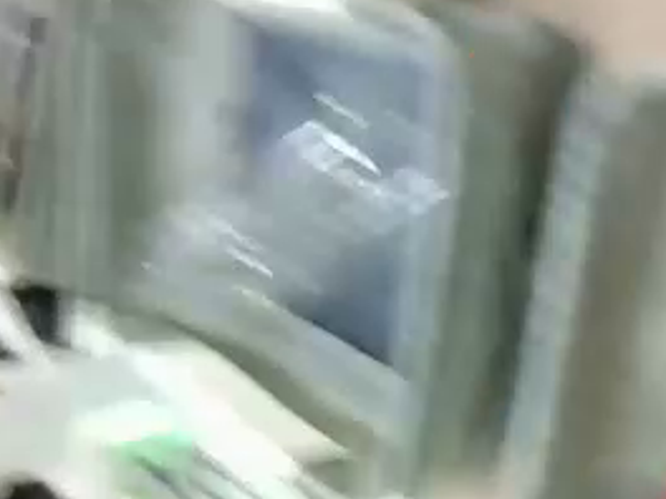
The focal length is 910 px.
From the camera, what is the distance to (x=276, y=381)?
527mm

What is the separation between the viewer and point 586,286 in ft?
1.045

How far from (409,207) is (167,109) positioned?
187mm

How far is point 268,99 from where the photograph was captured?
21.88 inches

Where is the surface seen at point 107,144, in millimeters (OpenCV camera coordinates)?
(-141, -66, 561)

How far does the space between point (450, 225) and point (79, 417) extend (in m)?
0.615

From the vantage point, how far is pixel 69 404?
2.838 ft

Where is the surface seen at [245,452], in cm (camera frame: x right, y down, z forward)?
(-4.5, 10.3, 46.2)

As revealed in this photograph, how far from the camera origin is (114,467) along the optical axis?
88.8 centimetres

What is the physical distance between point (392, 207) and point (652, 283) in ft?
0.555

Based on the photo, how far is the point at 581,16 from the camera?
0.407 m

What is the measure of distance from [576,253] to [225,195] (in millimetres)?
324

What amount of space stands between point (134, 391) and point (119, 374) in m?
0.024

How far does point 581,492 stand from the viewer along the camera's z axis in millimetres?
360

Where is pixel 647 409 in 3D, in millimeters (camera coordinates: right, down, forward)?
(132, 66, 367)

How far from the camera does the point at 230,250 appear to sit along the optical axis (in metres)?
0.593

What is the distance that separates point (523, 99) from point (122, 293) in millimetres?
319

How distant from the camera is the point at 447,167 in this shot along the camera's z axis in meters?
0.344
